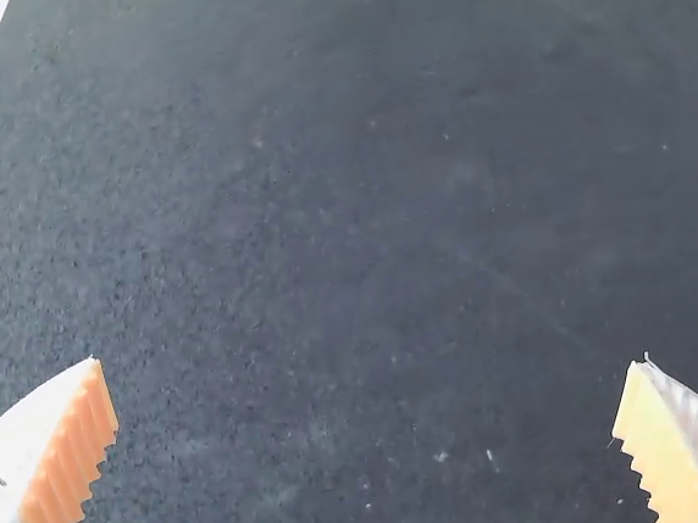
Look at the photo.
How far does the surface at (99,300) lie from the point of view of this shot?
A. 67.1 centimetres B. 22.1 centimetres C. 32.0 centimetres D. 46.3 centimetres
C

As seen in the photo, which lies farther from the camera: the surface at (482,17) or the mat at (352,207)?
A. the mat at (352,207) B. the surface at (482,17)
B

